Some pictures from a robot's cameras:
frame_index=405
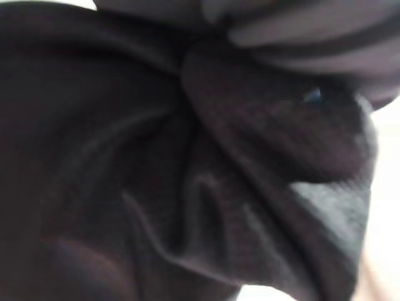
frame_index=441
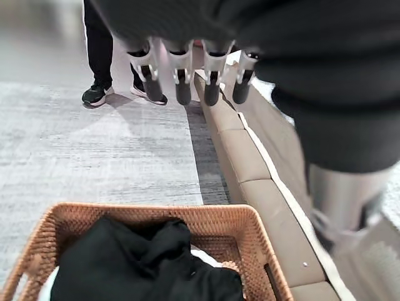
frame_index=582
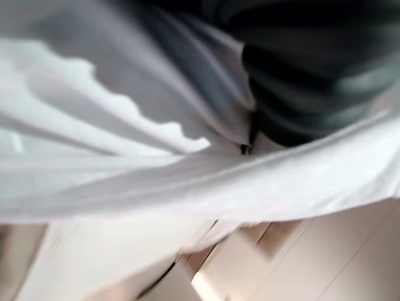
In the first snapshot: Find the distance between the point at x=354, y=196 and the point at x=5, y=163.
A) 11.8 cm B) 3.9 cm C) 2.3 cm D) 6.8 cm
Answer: A
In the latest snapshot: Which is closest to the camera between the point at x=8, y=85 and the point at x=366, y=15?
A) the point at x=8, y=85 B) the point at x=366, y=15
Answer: B
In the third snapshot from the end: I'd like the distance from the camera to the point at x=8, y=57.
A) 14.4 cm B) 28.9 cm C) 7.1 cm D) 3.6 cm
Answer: C
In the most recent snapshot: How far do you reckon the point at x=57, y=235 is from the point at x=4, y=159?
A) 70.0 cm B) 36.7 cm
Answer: B
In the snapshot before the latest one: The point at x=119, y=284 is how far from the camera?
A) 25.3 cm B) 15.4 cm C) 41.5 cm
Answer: A
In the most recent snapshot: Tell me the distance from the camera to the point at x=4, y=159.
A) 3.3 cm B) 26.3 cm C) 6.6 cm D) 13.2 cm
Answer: D
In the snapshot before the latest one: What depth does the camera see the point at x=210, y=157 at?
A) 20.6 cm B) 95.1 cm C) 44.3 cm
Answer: B
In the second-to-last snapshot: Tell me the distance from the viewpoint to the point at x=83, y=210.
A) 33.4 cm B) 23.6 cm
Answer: A
